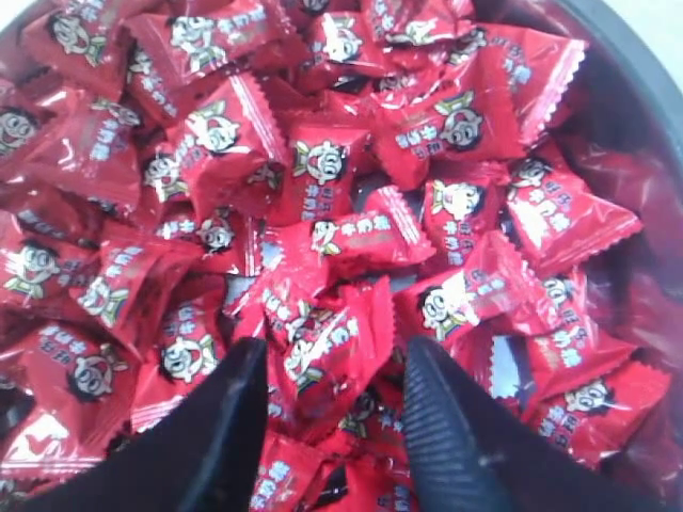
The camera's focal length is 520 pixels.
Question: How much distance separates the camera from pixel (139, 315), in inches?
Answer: 5.8

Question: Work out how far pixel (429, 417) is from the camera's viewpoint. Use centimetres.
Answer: 9.3

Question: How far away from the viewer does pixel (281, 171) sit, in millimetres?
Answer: 160

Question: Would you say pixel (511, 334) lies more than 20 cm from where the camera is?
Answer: nope

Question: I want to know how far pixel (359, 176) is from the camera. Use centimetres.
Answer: 16.7

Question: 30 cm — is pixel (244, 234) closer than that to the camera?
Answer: yep

